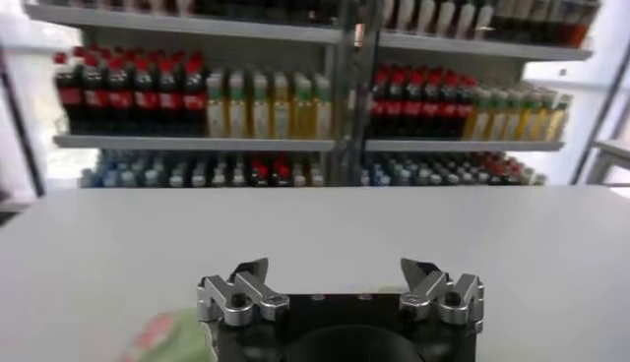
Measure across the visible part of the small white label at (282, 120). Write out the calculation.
Real span ≈ 11.6 cm
Edges: (282, 103), (282, 138)
Span in pixels = 138 − 103 = 35 px
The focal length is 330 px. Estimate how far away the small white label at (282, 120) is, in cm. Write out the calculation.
Distance = focal length × real span ÷ span in pixels = 330 × 11.6 ÷ 35 = 109.4 cm
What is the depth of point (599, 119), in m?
1.220
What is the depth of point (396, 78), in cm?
114.9
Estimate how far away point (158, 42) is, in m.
1.207
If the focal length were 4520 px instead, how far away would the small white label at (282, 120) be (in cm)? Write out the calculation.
Distance = focal length × real span ÷ span in pixels = 4520 × 11.6 ÷ 35 = 1498.1 cm
